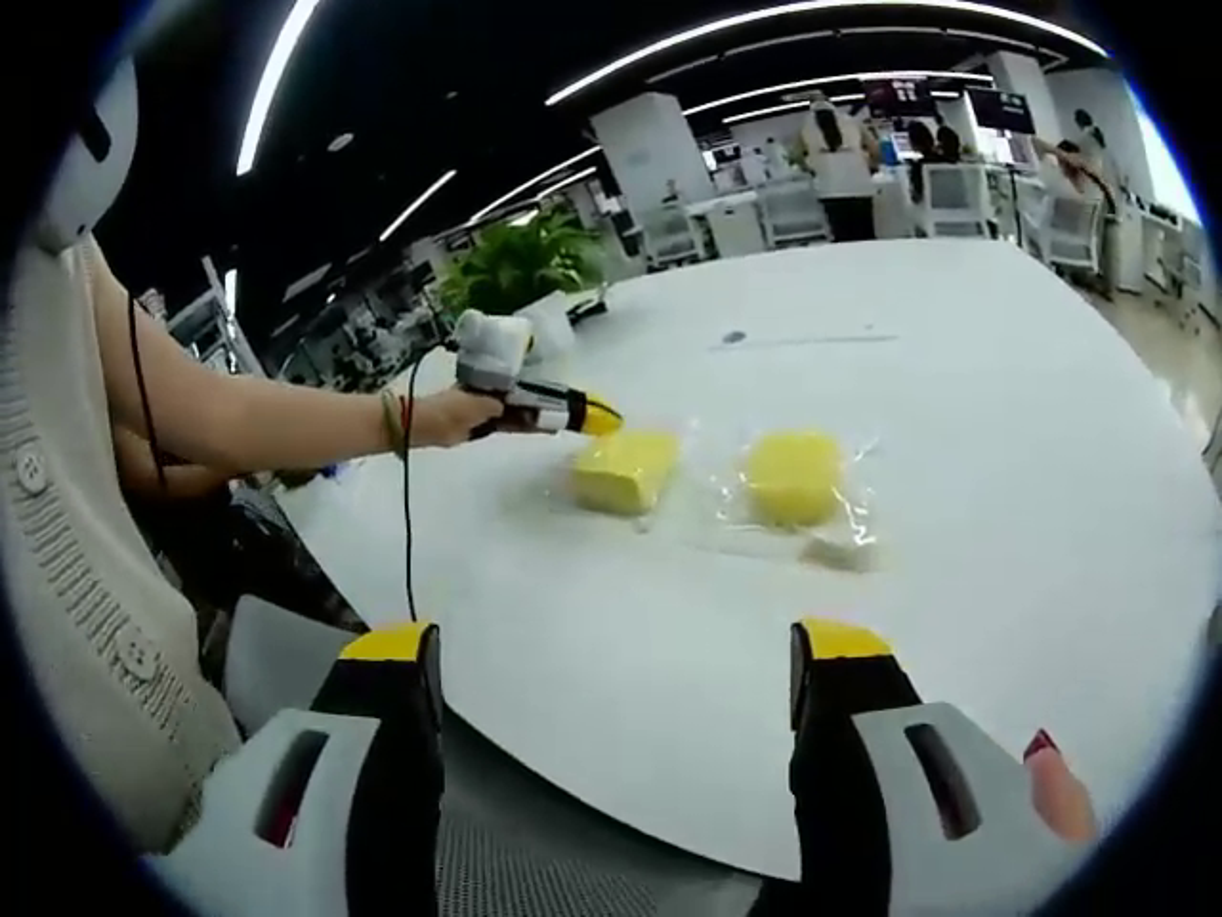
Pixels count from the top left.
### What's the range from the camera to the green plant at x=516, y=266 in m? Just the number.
0.731

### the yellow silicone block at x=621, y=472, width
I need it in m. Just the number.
0.091

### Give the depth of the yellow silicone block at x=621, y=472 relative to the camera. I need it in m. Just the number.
0.361

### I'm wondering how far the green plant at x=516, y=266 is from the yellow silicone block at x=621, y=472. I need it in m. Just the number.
0.575

